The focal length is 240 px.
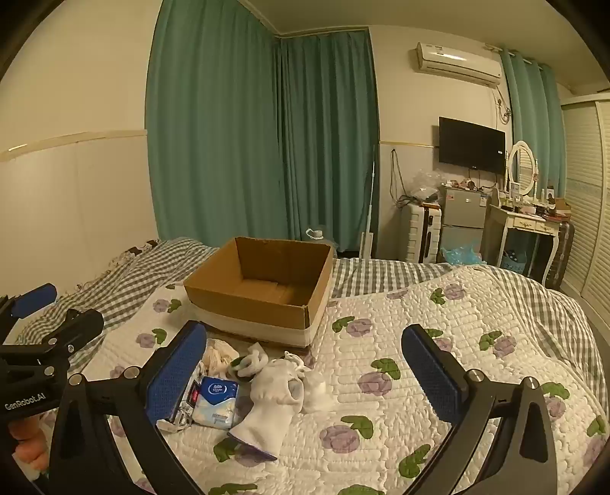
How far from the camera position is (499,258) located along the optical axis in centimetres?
147.0

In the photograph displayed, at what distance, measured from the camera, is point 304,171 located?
7.027 feet

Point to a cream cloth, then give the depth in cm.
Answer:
[219,356], 30.0 cm

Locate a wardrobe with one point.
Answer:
[587, 190]

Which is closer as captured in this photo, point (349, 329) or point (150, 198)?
point (349, 329)

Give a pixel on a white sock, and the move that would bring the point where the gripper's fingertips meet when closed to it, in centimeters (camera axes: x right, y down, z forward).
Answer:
(273, 399), offset (-3.6, 12.7, 10.0)

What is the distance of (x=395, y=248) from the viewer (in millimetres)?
2110

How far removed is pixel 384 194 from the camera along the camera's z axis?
6.554ft

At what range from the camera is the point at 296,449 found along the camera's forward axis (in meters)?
0.198

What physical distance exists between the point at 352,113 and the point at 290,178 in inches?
33.92

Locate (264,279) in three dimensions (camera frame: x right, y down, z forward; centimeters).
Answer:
(-8.6, 5.4, 51.9)

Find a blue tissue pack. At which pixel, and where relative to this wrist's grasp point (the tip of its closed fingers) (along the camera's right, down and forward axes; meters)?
(217,399), offset (-0.112, 0.149, 0.117)

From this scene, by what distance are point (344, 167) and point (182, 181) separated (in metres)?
1.478

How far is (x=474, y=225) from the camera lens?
1.481m

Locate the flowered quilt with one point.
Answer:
(438, 342)

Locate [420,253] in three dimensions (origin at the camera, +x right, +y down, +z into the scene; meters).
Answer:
(0.919, -0.011, 1.696)

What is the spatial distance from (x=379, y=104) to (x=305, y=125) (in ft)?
2.391

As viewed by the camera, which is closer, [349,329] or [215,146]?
[349,329]

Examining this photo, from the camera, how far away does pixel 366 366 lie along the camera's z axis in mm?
308

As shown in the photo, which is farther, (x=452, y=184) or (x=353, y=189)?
(x=353, y=189)

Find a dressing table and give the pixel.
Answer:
[525,225]

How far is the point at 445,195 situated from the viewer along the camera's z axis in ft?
4.917

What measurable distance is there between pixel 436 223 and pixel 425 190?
0.873 ft
